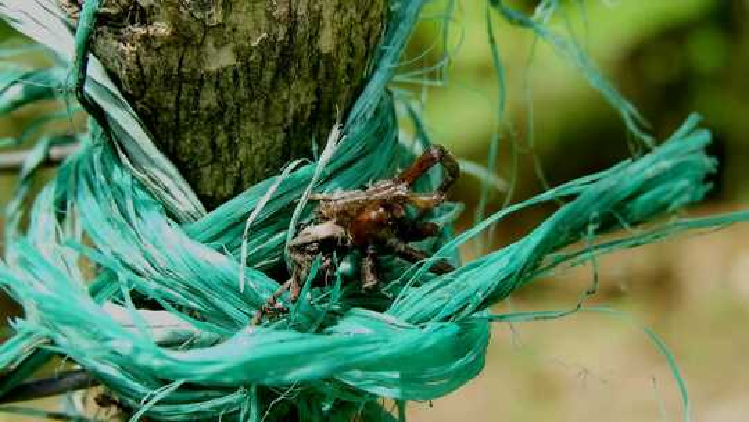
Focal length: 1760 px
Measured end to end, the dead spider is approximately 4cm.
